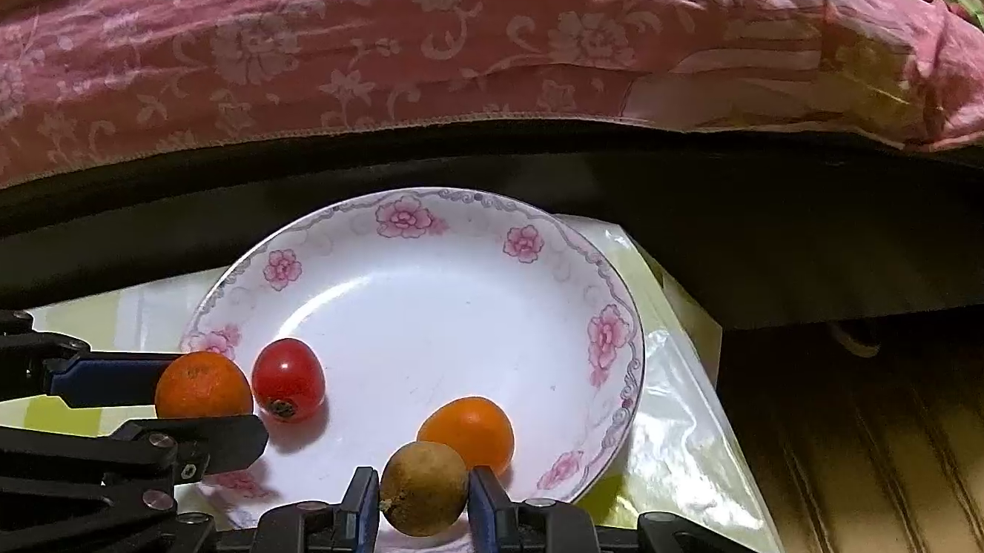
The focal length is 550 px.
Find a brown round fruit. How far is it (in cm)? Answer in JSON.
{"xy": [422, 488], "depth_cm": 13.5}
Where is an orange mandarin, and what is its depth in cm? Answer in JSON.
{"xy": [202, 384], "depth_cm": 16.5}
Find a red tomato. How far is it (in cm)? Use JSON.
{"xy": [290, 377], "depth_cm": 20.0}
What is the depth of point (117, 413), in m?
0.235
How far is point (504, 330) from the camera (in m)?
0.233
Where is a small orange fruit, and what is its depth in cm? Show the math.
Position in the image: (467, 433)
Opposite edges: (436, 410), (513, 453)
Apparent size = √((513 − 436)² + (453 − 410)²) = 88 px
Physical size ≈ 2.9 cm
Depth = focal length × physical size / apparent size = 550 × 2.9 / 88 = 18.1 cm
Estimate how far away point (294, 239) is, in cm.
25.5
